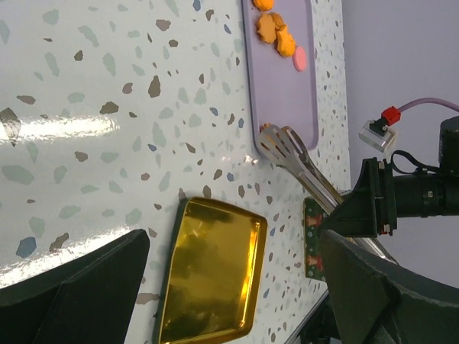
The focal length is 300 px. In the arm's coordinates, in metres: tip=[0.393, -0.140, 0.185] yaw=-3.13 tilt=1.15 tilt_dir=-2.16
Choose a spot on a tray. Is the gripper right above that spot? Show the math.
Tray: pixel (211, 284)
Where the gripper would land: (79, 214)
Gap right in the image ≈ 0.166 m
Gap up in the image ≈ -0.101 m
Image right, in the arm's axes = (cos(yaw), sin(yaw)) = (cos(-3.13), sin(-3.13)) = (-1.000, -0.012)
Image up, in the arm's axes = (-sin(yaw), cos(yaw)) = (0.012, -1.000)
Move = gap right · image right + gap up · image up = 0.166 · (-1.000, -0.012) + (-0.101) · (0.012, -1.000) = (-0.167, 0.099) m
New position = tip + move = (0.393, -0.140) + (-0.167, 0.099) = (0.226, -0.041) m
Length of the move = √((-0.167)² + 0.099²) = 0.194 m
Lined up (within 0.02 m)? 0.194 ≥ 0.02, so no
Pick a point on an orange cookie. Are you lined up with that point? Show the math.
Orange cookie: pixel (265, 24)
Where the gripper would land: (79, 214)
Gap right in the image ≈ 0.253 m
Gap up in the image ≈ 0.273 m
Image right, in the arm's axes = (cos(yaw), sin(yaw)) = (cos(-3.13), sin(-3.13)) = (-1.000, -0.012)
Image up, in the arm's axes = (-sin(yaw), cos(yaw)) = (0.012, -1.000)
Move = gap right · image right + gap up · image up = 0.253 · (-1.000, -0.012) + 0.273 · (0.012, -1.000) = (-0.250, -0.276) m
New position = tip + move = (0.393, -0.140) + (-0.250, -0.276) = (0.143, -0.416) m
Length of the move = √((-0.250)² + (-0.276)²) = 0.372 m
Lined up (within 0.02 m)? 0.372 ≥ 0.02, so no
